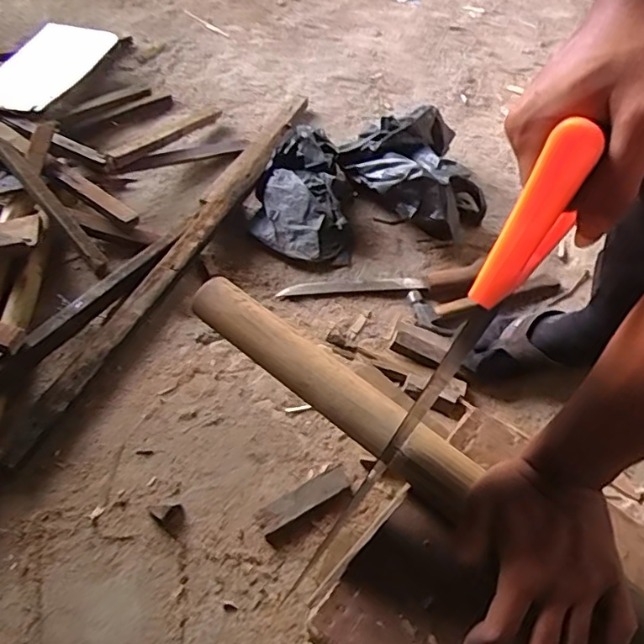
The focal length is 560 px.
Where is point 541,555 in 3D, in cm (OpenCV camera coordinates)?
(14.0, 14.9, 35.6)

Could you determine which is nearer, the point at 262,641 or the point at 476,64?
the point at 262,641

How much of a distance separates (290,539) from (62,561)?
0.264m

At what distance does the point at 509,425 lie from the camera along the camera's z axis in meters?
0.761

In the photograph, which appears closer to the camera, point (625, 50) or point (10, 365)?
point (625, 50)

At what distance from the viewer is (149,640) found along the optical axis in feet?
1.947

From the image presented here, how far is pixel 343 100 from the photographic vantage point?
47.76 inches

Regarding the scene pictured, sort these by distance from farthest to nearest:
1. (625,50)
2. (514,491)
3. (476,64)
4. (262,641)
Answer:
(476,64)
(262,641)
(514,491)
(625,50)

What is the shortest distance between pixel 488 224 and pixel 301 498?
1.974 feet

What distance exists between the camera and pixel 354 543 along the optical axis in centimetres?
60.6

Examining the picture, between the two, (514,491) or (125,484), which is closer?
(514,491)

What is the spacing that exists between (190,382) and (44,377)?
21.0cm

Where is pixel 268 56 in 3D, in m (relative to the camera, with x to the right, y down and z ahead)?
(-0.129, -0.643, 1.347)

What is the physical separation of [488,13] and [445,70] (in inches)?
11.30

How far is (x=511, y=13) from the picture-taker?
1409 mm

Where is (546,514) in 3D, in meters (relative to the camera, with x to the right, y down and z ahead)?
(0.147, 0.126, 0.365)

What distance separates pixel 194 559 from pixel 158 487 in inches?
3.99

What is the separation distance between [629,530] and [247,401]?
47.2 cm

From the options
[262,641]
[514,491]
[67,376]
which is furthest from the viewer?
[67,376]

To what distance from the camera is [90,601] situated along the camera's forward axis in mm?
618

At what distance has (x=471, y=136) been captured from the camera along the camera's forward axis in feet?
3.732

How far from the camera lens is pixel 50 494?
0.690 metres

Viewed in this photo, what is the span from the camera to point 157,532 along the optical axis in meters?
0.657
